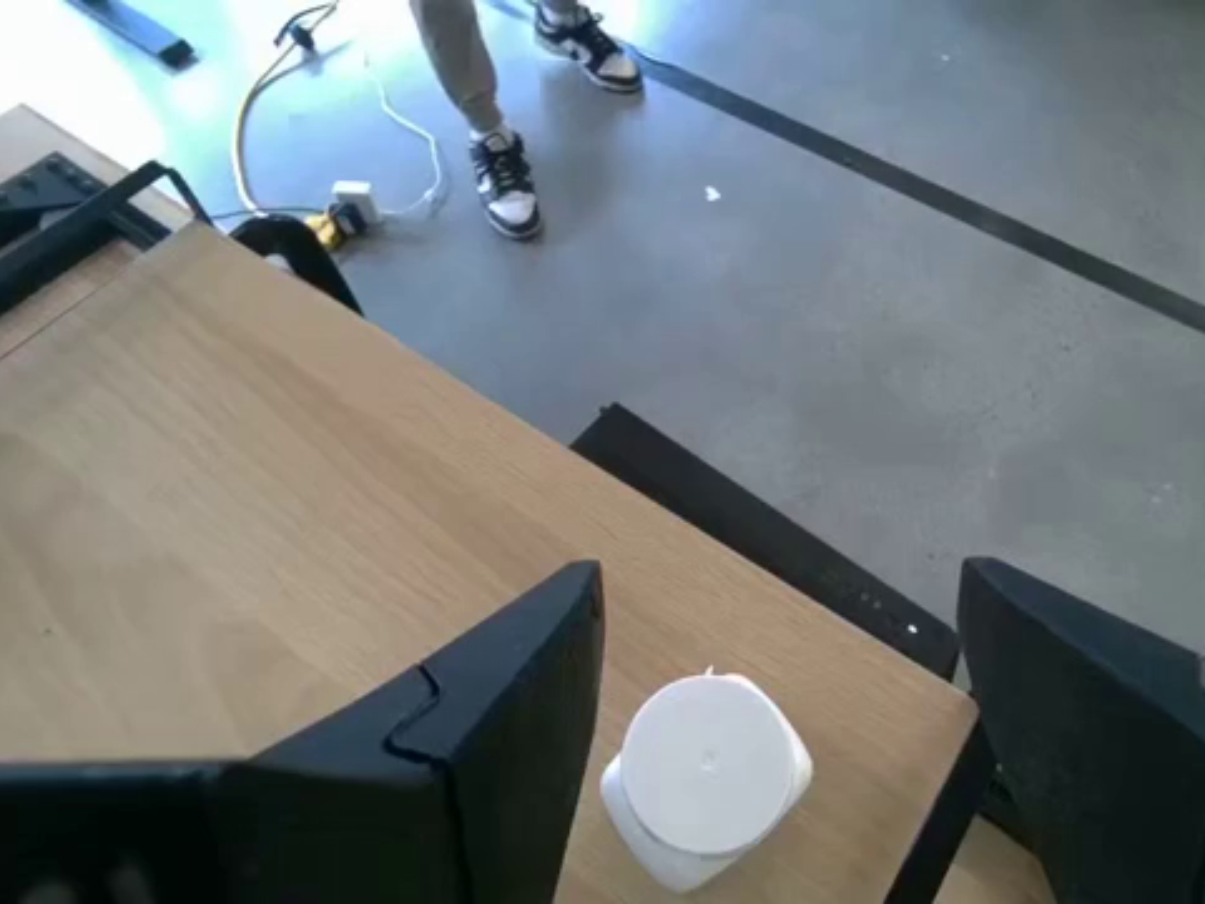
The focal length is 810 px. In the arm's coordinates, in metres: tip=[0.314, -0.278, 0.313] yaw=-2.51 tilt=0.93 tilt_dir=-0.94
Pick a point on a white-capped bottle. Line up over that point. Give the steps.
White-capped bottle: at (706, 767)
Going straight down, the gripper lands at: (767, 746)
Gap right in the picture ≈ -0.013 m
Gap up in the picture ≈ -0.004 m
Picture right, in the arm's axes = (cos(yaw), sin(yaw)) = (cos(-2.51), sin(-2.51)) = (-0.807, -0.590)
Picture up, in the arm's axes = (-sin(yaw), cos(yaw)) = (0.590, -0.807)
Move = gap right · picture right + gap up · picture up = -0.013 · (-0.807, -0.590) + (-0.004) · (0.590, -0.807) = (0.008, 0.011) m
Goal = tip + move = (0.314, -0.278) + (0.008, 0.011) = (0.322, -0.267) m
Distance to move = √(0.008² + 0.011²) = 0.014 m
Already lined up (within 0.02 m)? 0.014 < 0.02, so yes
